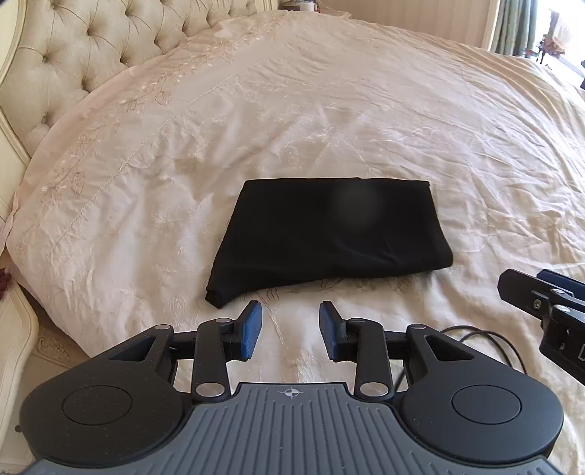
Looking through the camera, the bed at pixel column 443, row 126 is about 0.522 m away.
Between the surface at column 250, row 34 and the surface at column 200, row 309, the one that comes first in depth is the surface at column 200, row 309.
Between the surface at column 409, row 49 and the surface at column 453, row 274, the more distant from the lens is the surface at column 409, row 49.
